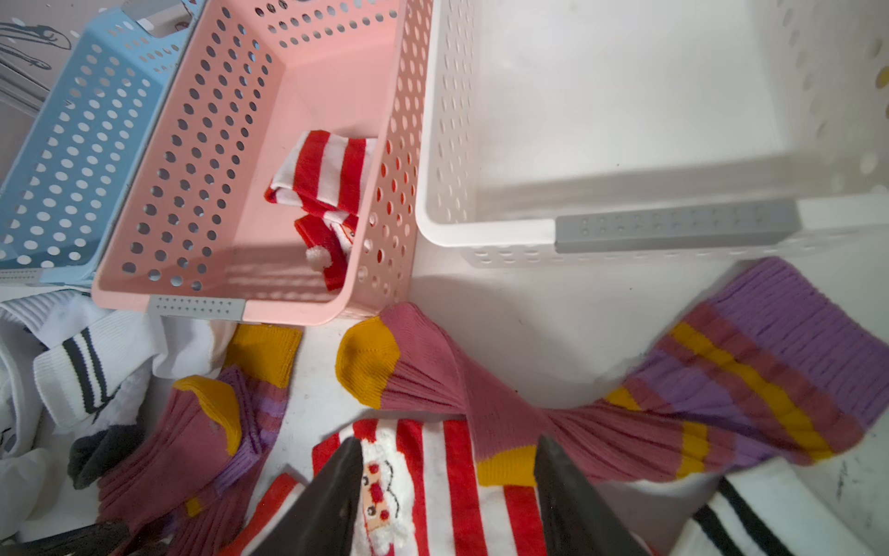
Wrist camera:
* **TCP correction for the white basket near (480, 226):** Right by 15 millimetres and up by 43 millimetres.
* **the red-and-white striped sock near (327, 173) up/down from approach axis (gripper frame):** Up by 49 millimetres.
* **fingertip advance needed to reach the white basket near (480, 226):** 72 millimetres.
* **the red-and-white striped sock near (327, 173) offset from gripper (L/R):** Left by 88 millimetres.
* **lateral correction for the pink basket near (313, 72):** Left.
* **approach-axis distance from fingertips to the maroon sock near (433, 385):** 86 millimetres.
* **the striped Santa sock near (433, 481) offset from fingertips:** Left by 8 millimetres, down by 89 millimetres and forward by 47 millimetres.
